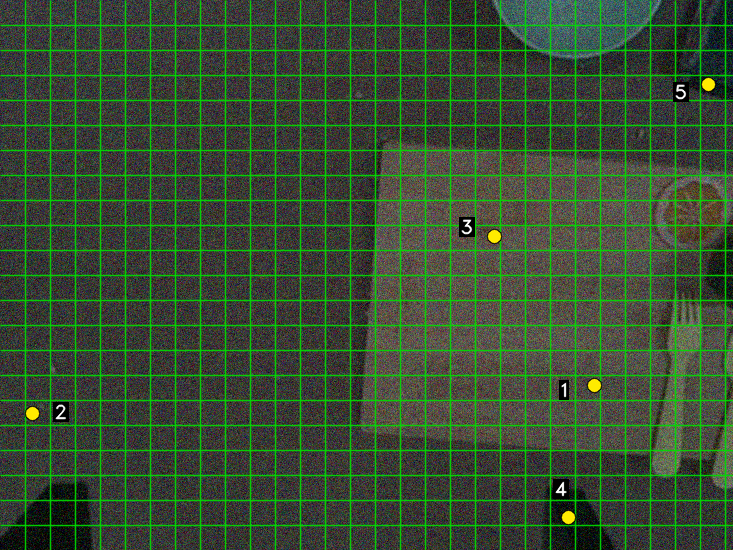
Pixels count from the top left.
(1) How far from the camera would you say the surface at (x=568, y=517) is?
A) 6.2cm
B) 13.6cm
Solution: B)
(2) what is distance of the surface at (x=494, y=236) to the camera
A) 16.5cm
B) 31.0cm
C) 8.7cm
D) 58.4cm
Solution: D)
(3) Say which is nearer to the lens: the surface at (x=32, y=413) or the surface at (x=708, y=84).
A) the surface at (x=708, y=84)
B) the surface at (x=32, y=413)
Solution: A)
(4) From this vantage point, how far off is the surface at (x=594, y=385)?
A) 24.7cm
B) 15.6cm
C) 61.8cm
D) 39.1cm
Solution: C)
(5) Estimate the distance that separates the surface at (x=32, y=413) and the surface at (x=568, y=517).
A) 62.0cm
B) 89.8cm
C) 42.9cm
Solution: A)
